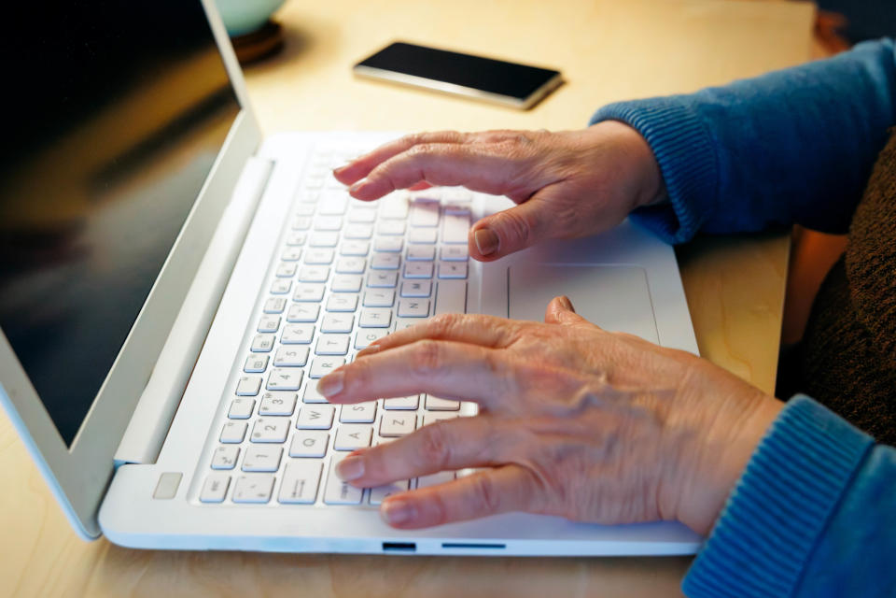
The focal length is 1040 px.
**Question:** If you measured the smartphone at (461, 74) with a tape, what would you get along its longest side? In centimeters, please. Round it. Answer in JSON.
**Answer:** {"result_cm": 13}

